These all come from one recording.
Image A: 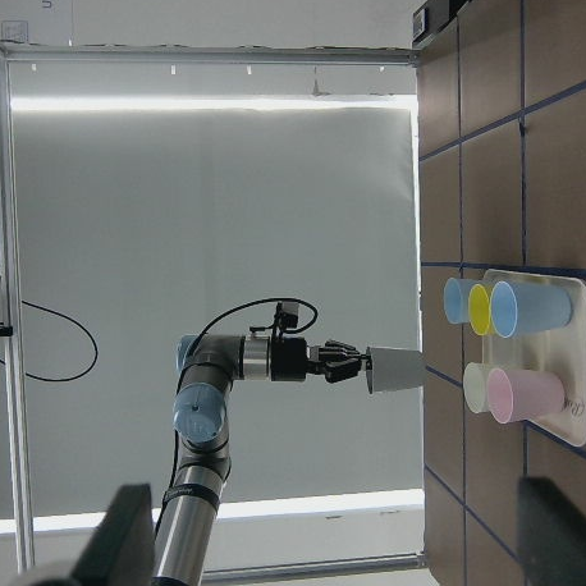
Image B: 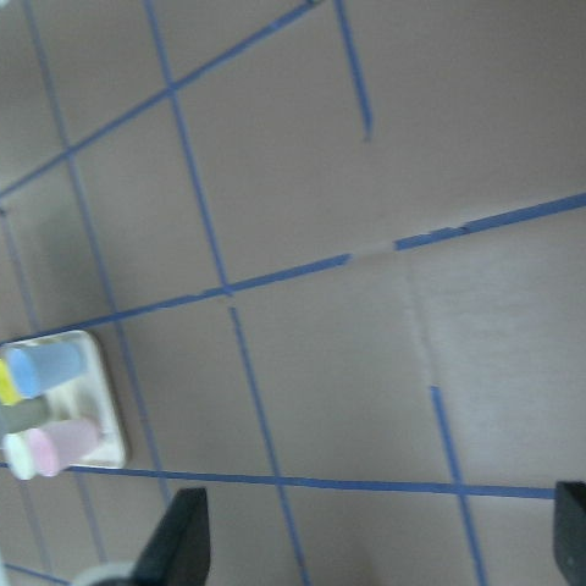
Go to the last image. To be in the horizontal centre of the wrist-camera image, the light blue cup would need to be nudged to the right.
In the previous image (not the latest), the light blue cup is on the right.
